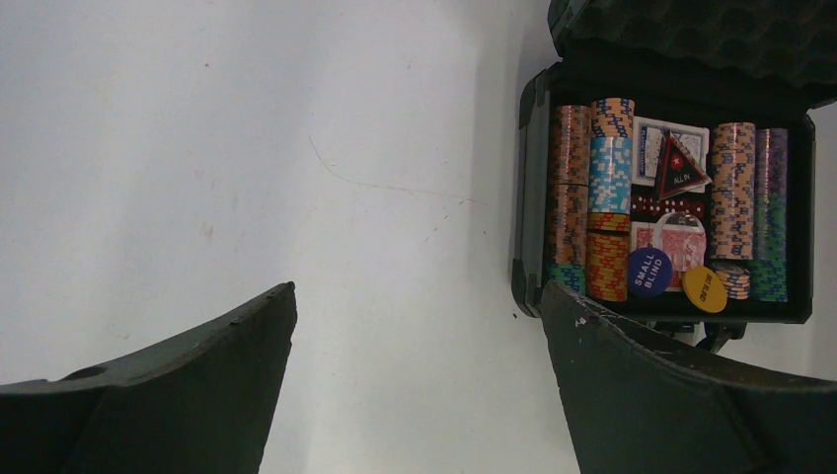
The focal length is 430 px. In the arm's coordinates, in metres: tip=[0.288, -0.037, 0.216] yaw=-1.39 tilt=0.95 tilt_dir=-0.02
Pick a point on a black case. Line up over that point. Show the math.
Black case: pixel (716, 61)
Going straight down, the gripper lands at: (351, 273)
Error right in the picture: about 0.318 m
Error up in the picture: about 0.189 m
Picture right, in the arm's axes = (cos(yaw), sin(yaw)) = (cos(-1.39), sin(-1.39)) = (0.180, -0.984)
Picture up, in the arm's axes = (-sin(yaw), cos(yaw)) = (0.984, 0.180)
Move = error right * picture right + error up * picture up = 0.318 * (0.180, -0.984) + 0.189 * (0.984, 0.180) = (0.243, -0.279) m
Goal = tip + move = (0.288, -0.037) + (0.243, -0.279) = (0.531, -0.316) m
Length of the move = sqrt(0.243^2 + (-0.279)^2) = 0.370 m
Lined up before the move (within 0.02 m)? 0.370 >= 0.02, so no
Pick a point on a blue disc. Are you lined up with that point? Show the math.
Blue disc: pixel (649, 264)
Going straight down, the gripper lands at: (351, 273)
Error right in the picture: about 0.270 m
Error up in the picture: about 0.007 m
Picture right, in the arm's axes = (cos(yaw), sin(yaw)) = (cos(-1.39), sin(-1.39)) = (0.180, -0.984)
Picture up, in the arm's axes = (-sin(yaw), cos(yaw)) = (0.984, 0.180)
Move = error right * picture right + error up * picture up = 0.270 * (0.180, -0.984) + 0.007 * (0.984, 0.180) = (0.055, -0.264) m
Goal = tip + move = (0.288, -0.037) + (0.055, -0.264) = (0.343, -0.301) m
Length of the move = sqrt(0.055^2 + (-0.264)^2) = 0.270 m
Lined up (within 0.02 m)? 0.270 >= 0.02, so no
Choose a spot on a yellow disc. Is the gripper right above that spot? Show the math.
Yellow disc: pixel (705, 288)
Going straight down, the gripper lands at: (351, 273)
Error right in the picture: about 0.332 m
Error up in the picture: about -0.018 m
Picture right, in the arm's axes = (cos(yaw), sin(yaw)) = (cos(-1.39), sin(-1.39)) = (0.180, -0.984)
Picture up, in the arm's axes = (-sin(yaw), cos(yaw)) = (0.984, 0.180)
Move = error right * picture right + error up * picture up = 0.332 * (0.180, -0.984) + (-0.018) * (0.984, 0.180) = (0.042, -0.330) m
Goal = tip + move = (0.288, -0.037) + (0.042, -0.330) = (0.330, -0.367) m
Length of the move = sqrt(0.042^2 + (-0.330)^2) = 0.333 m
Lined up (within 0.02 m)? 0.333 >= 0.02, so no
